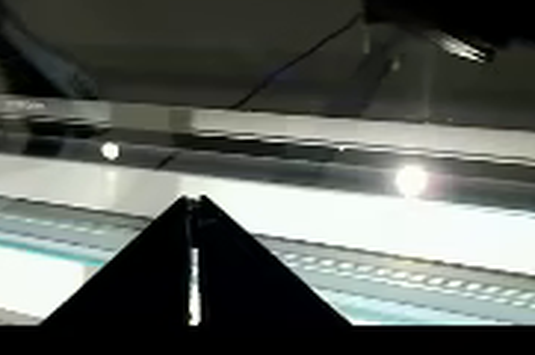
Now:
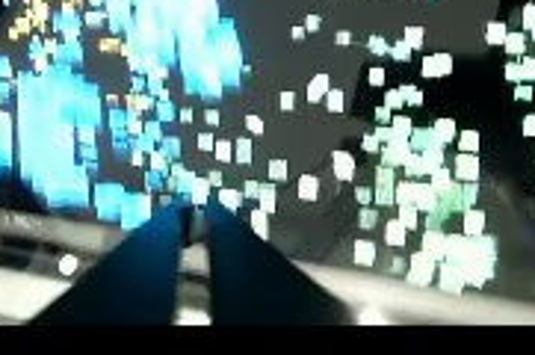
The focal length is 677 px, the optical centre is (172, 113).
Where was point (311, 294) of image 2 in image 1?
on the gripper
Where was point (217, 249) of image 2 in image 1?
on the gripper
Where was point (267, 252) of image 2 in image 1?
on the gripper
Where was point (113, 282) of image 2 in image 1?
on the gripper
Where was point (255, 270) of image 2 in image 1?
on the gripper
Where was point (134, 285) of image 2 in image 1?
on the gripper
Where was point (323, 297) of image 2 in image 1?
on the gripper
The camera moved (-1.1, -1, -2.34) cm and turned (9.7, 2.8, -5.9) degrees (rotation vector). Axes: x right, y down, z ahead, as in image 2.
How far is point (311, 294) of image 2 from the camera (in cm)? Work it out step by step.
Match in image 1: it moves with the camera, so can't triangulate
Estimated depth ≈ 11.4 cm
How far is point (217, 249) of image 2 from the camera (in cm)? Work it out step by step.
Match in image 1: it moves with the camera, so can't triangulate
Estimated depth ≈ 13.4 cm
